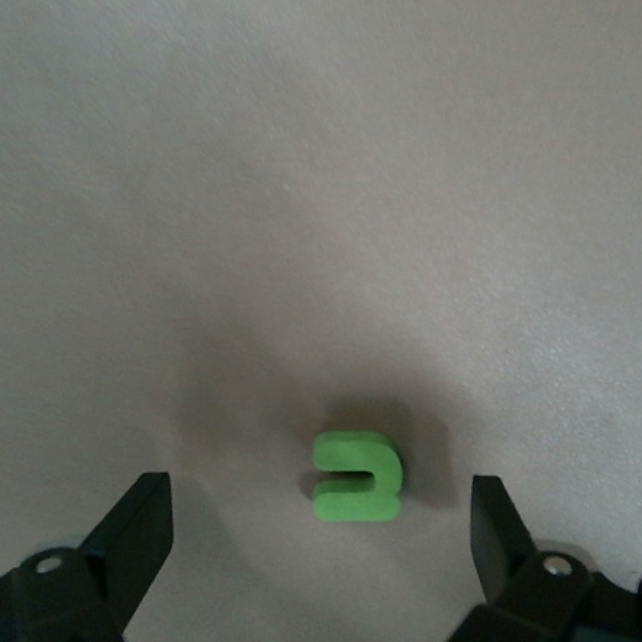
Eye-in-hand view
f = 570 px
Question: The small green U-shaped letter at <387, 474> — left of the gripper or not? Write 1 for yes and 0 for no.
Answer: 0

